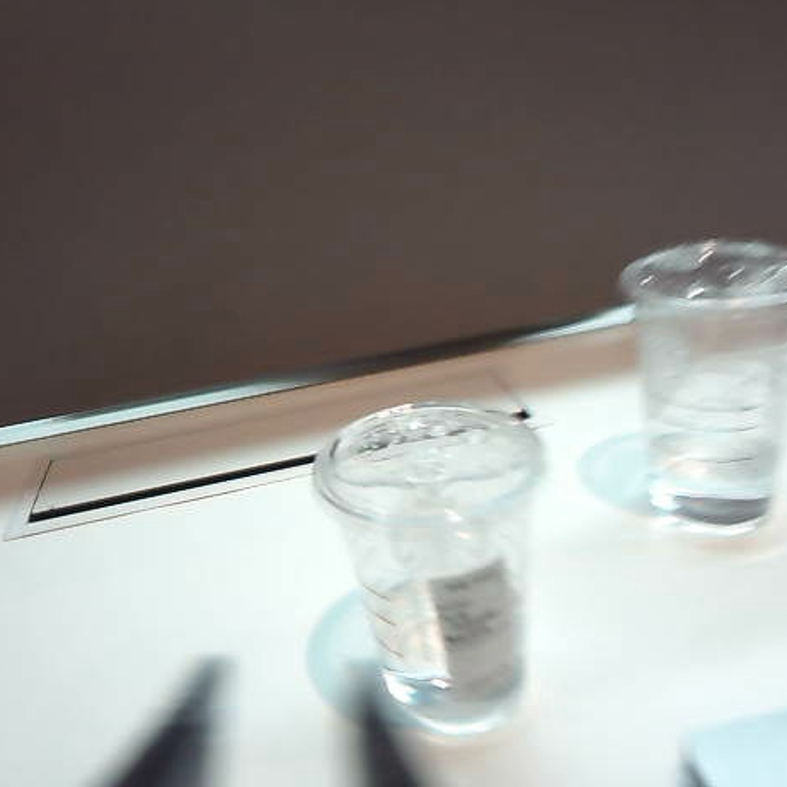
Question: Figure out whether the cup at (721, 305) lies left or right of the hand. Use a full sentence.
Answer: With respect to the fingers, the cup at (721, 305) is located on the right.

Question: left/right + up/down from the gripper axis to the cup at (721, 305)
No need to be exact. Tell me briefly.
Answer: You'd move 18cm right and 7cm down.

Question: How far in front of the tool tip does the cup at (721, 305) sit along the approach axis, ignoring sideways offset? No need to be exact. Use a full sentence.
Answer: The approach-axis offset between the TCP and the cup at (721, 305) is 28cm.

